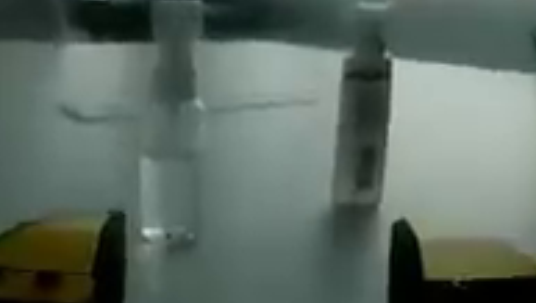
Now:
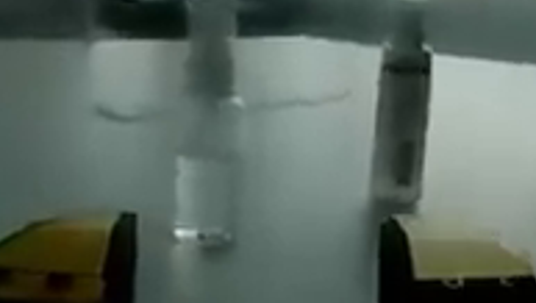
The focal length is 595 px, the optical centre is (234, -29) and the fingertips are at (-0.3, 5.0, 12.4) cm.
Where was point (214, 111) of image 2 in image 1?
[176, 114]
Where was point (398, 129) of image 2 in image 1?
[360, 134]
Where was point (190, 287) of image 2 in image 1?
[156, 285]
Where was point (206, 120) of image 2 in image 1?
[169, 123]
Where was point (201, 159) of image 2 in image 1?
[166, 161]
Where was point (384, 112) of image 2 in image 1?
[347, 117]
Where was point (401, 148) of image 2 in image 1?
[362, 153]
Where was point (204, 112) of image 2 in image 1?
[167, 114]
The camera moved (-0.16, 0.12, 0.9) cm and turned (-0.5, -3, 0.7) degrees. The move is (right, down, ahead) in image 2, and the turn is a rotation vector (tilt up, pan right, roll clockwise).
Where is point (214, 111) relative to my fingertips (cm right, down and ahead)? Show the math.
Match in image 1: (176, 114)
Lens distortion: small
Without the rotation = (176, 114) rotated by (0.5, 3, -0.7) degrees = (209, 109)
Parallax in x = 209 - 214 = -5 px, too small to triangulate
Estimated depth: about 27.2 cm
Right of the camera = (x - centre x) * depth / focal length = (214 - 234) * 27.2 / 595 = -0.9 cm
Down from the camera = (y - centre y) * depth / focal length = (111 - (-29)) * 27.2 / 595 = 6.4 cm
Offset = (right, down, depth) - fingertips = (-0.9, 6.4, 27.2) - (-0.3, 5.0, 12.4) = (-0.6, 1.4, 14.8) cm
Between the fingers? no
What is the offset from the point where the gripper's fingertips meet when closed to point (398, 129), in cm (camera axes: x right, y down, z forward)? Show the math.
Match in image 1: (360, 134)
Lens distortion: too large to triangulate
Estimated depth: about 31.7 cm
Right of the camera: about 9.2 cm
Down from the camera: about 8.8 cm
Offset = (right, down, depth) - fingertips = (9.2, 8.8, 31.7) - (-0.3, 5.0, 12.4) = (9.5, 3.8, 19.3) cm
Between the fingers? no
